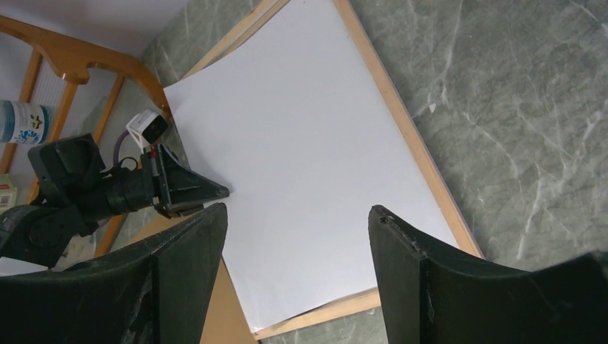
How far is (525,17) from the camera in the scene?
1.001ft

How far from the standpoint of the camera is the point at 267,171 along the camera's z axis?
0.468 m

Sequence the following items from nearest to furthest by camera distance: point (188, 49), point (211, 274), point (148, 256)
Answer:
point (148, 256) < point (211, 274) < point (188, 49)

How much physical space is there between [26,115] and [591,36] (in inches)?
28.28

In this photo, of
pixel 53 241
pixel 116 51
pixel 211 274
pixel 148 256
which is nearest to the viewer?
pixel 148 256

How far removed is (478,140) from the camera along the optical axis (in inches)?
12.85

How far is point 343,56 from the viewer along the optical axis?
403 mm

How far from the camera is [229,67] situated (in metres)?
0.502

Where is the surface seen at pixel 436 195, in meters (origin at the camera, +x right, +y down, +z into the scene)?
(0.140, 0.027, 0.343)

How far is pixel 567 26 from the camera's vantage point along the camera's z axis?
289 millimetres

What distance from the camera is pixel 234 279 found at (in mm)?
499

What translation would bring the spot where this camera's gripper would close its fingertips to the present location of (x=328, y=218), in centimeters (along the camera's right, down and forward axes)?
(3.1, 4.6, 26.6)

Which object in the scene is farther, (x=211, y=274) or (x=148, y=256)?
(x=211, y=274)

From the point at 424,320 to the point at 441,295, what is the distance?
0.046 feet

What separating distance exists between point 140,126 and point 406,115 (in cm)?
37.1

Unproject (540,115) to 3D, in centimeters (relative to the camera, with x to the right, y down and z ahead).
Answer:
(22.5, -5.4, 30.0)

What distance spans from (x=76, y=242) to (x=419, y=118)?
0.740 meters

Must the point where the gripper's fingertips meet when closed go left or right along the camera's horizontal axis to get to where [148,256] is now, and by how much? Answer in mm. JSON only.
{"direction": "left", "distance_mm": 37}

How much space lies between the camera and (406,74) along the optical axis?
1.191ft

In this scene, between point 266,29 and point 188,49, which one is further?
point 188,49

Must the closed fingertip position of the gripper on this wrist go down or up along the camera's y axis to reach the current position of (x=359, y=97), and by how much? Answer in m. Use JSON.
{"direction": "up", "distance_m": 0.111}

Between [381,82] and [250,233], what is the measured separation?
0.959ft

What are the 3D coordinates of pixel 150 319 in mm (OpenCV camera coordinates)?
(-40, 38, 78)

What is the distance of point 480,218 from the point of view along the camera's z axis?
326mm

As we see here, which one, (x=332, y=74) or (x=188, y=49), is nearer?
(x=332, y=74)

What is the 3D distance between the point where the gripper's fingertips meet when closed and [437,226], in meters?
0.249

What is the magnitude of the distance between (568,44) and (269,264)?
437mm
